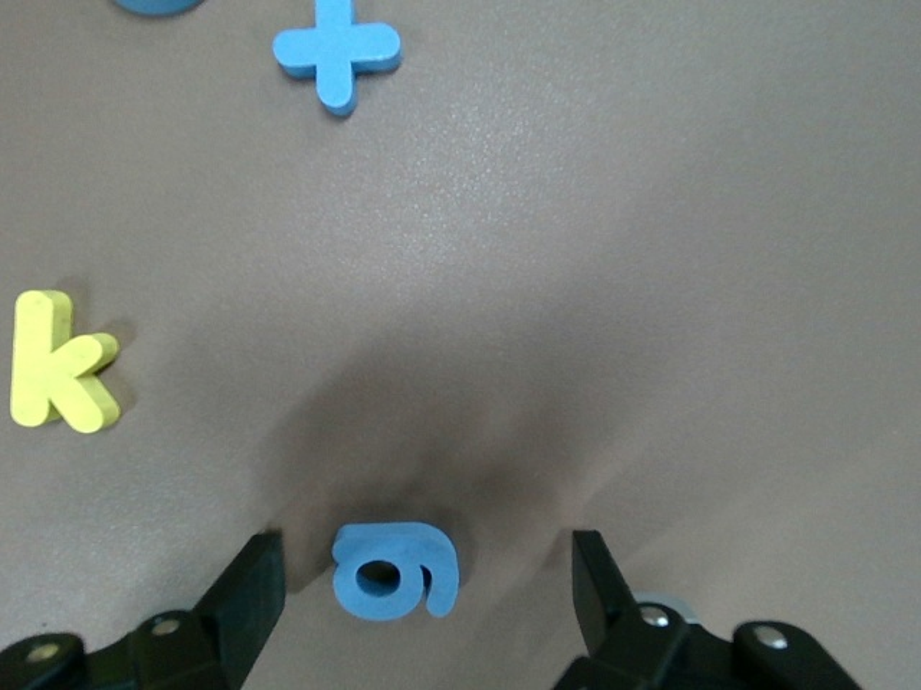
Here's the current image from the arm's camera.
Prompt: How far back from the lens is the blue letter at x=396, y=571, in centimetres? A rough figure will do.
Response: Roughly 15 centimeters.

